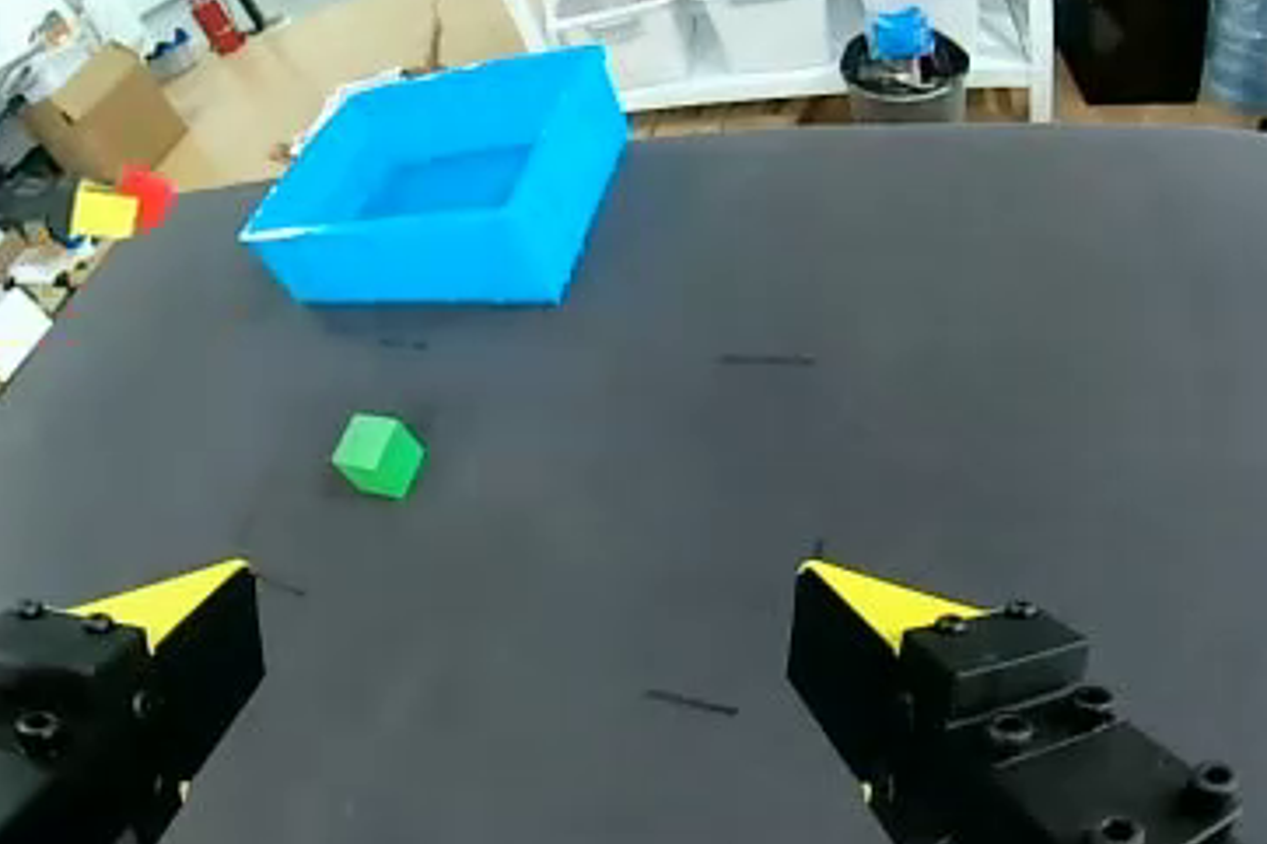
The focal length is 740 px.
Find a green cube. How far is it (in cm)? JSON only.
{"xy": [376, 450], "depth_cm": 35.4}
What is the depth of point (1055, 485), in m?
0.24
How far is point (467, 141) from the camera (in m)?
0.55
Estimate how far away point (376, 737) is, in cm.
27.7
